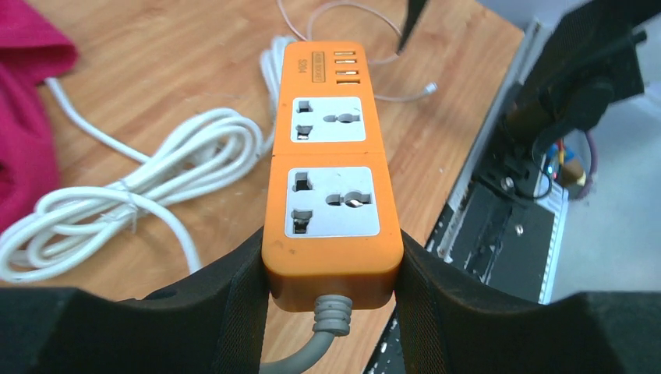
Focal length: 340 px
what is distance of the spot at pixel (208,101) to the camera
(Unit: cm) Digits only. 31.6
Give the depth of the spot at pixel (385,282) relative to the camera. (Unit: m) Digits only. 0.112
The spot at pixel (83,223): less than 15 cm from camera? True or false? False.
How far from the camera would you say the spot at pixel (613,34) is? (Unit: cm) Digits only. 26.9
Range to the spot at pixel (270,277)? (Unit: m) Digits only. 0.111
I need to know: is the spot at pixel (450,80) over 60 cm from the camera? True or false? False.
